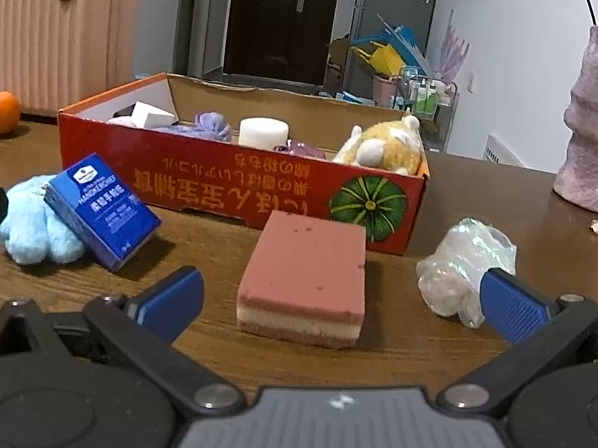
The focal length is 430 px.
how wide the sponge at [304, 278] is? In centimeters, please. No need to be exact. About 7 cm, judging by the image.
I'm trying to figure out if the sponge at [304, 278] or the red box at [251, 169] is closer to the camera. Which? The sponge sits closer.
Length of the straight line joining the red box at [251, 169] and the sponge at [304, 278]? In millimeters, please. Estimated: 113 mm.
